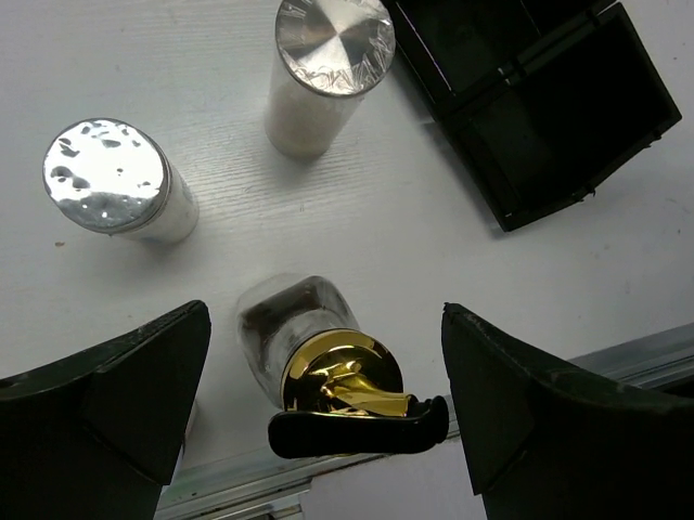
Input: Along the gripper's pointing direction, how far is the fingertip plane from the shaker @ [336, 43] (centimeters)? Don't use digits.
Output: Sixteen centimetres.
